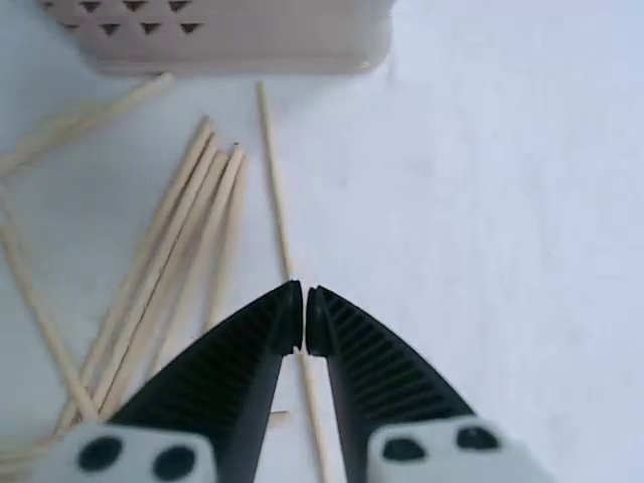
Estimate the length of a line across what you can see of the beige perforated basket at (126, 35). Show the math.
Real size ≈ 13.4 cm
Edge pixels: (70, 36), (389, 36)
Size in pixels = 389 - 70 = 319 px
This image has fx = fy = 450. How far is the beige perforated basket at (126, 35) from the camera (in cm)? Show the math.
Depth = focal length × real size / size in pixels = 450 × 13.4 / 319 = 18.9 cm
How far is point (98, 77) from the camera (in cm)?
20.9
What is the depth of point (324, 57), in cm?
20.2
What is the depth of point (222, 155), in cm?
20.5
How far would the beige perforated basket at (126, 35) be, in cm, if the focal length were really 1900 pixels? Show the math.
Depth = focal length × real size / size in pixels = 1900 × 13.4 / 319 = 79.8 cm
